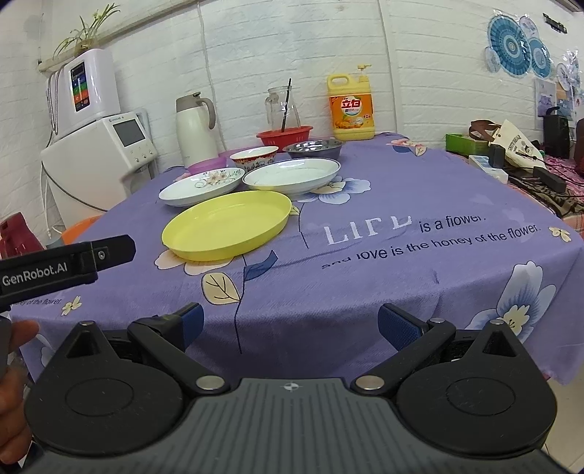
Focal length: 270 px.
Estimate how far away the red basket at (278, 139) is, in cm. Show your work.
Physical size ≈ 14.3 cm
Edges: (263, 143), (308, 136)
Apparent size = √((308 - 263)² + (143 - 136)²) = 46 px
Depth = focal length × physical size / apparent size = 270 × 14.3 / 46 = 83.9 cm
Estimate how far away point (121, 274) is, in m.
0.295
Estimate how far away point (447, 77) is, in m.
0.822
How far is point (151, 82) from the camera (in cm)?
83.4
